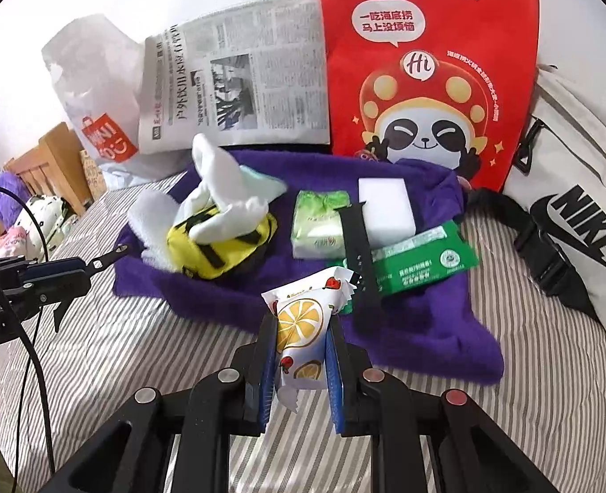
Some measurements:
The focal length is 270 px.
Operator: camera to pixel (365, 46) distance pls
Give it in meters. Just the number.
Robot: 0.224
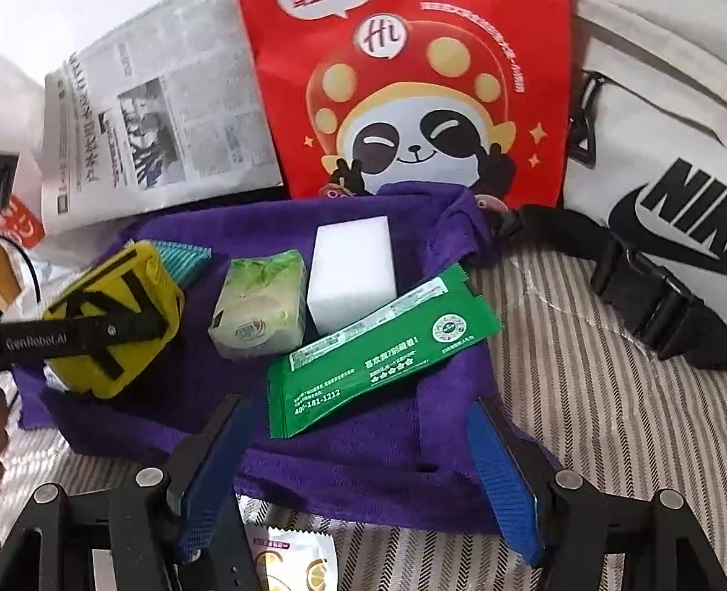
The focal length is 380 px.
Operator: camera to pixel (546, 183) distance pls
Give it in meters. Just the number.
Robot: 0.254
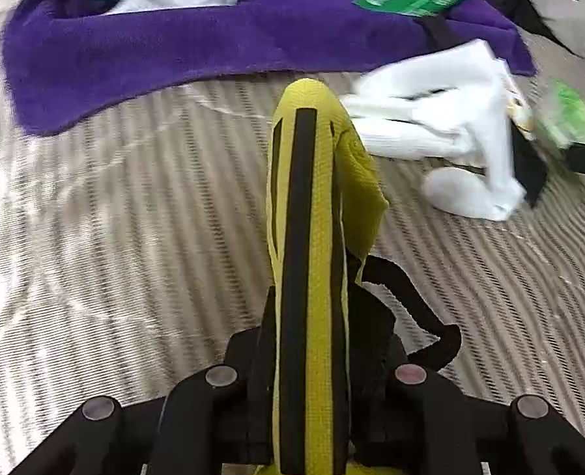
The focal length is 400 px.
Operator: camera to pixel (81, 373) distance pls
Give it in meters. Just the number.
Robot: 0.115
